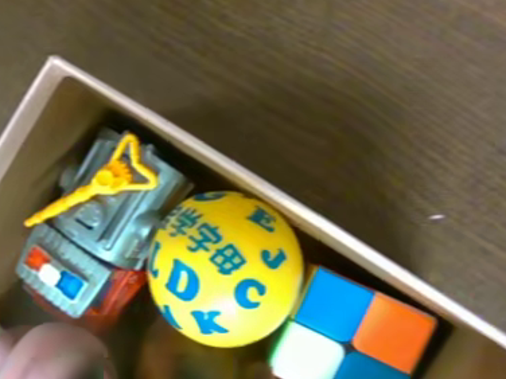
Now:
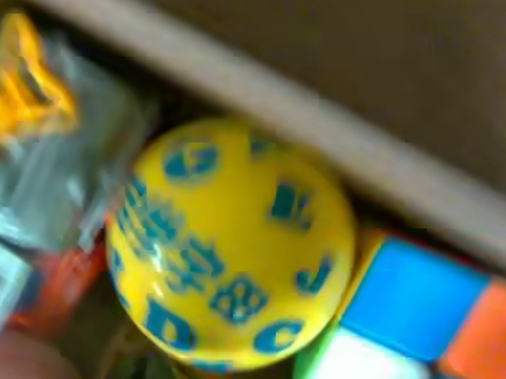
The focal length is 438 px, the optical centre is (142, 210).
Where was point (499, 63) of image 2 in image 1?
[381, 157]
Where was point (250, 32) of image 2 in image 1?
[235, 131]
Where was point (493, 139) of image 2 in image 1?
[380, 201]
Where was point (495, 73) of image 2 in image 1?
[379, 163]
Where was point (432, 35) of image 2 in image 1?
[342, 139]
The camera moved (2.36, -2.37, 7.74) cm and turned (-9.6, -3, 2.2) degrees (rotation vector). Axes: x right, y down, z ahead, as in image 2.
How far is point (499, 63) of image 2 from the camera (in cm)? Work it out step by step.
Match in image 1: (381, 157)
Lens distortion: too large to triangulate
Depth by eye ≈ 13.2 cm
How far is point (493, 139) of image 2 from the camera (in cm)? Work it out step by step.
Match in image 1: (380, 201)
Lens distortion: small
Without the rotation = (380, 201) rotated by (9.6, 3, -2.2) degrees = (414, 115)
Shift in x = 414 - 493 = -79 px
Pixels from centre = 414 - 142 = 272 px
Depth = (focal length * move right - pixels from centre * move ahead) / shift = (438 * 2.36 - 272 * 7.74) / (-79) = (1033.68 - 2105.28) / (-79) = -1071.6 / (-79) = 13.6 cm
